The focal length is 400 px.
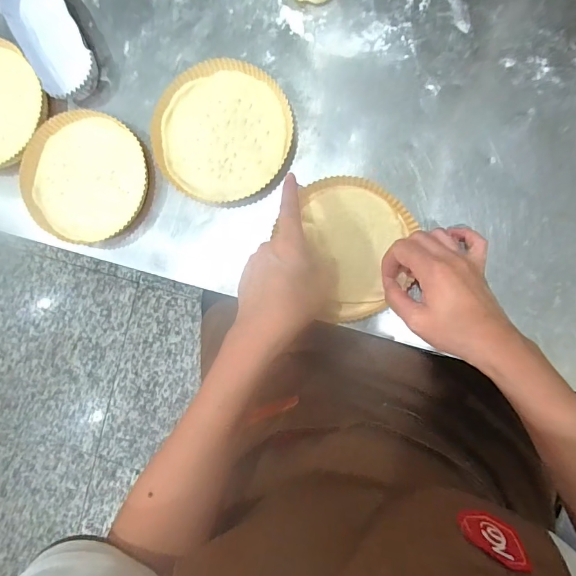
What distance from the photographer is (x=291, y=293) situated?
1.047ft

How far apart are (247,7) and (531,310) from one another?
0.441m

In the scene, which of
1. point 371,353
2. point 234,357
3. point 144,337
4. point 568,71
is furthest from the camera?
point 144,337

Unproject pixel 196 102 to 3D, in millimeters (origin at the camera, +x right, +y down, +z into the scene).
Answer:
(-102, -205, 448)

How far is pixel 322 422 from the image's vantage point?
398 millimetres

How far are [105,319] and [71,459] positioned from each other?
1.642 feet

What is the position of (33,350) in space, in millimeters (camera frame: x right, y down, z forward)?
(-893, 219, 1376)

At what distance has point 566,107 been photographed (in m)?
0.397

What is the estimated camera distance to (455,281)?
329mm

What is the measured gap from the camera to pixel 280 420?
40.2 centimetres

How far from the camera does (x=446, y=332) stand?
327 mm

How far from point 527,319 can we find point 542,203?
4.56 inches

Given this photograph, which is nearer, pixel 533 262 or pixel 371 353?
pixel 533 262

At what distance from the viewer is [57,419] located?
1.347 m

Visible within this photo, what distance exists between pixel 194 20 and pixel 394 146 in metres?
0.265

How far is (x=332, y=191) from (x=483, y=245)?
0.522 feet

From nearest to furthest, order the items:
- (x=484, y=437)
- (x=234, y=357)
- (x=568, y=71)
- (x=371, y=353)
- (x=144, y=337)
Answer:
1. (x=234, y=357)
2. (x=568, y=71)
3. (x=484, y=437)
4. (x=371, y=353)
5. (x=144, y=337)

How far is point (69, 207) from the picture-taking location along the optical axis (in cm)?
46.9

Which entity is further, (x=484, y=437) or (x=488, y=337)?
(x=484, y=437)

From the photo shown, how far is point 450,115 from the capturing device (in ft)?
1.368

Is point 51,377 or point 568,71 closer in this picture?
point 568,71

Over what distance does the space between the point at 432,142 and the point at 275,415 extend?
0.328 m

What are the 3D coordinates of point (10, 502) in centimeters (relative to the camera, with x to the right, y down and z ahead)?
(-98.5, 76.4, 137.3)
